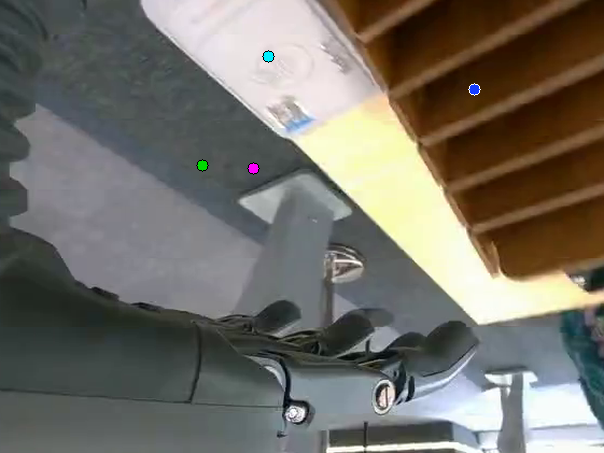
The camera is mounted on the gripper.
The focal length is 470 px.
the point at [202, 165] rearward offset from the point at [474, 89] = 1.39 m
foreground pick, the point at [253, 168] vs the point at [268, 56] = the point at [268, 56]
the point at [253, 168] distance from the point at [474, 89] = 1.41 m
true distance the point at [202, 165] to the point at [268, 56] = 1.37 m
